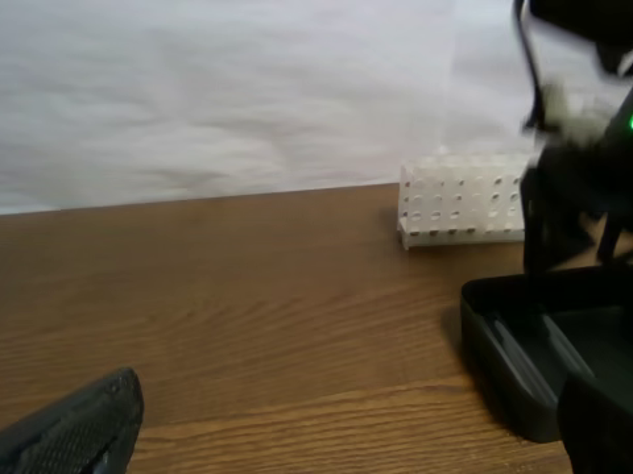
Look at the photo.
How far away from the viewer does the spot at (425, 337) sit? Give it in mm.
359 millimetres
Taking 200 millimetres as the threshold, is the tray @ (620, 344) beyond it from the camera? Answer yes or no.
yes
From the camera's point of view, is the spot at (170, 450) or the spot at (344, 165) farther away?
the spot at (344, 165)
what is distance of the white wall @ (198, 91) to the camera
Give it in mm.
563 millimetres
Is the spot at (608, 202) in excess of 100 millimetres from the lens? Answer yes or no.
yes
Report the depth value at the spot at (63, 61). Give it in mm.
529 millimetres
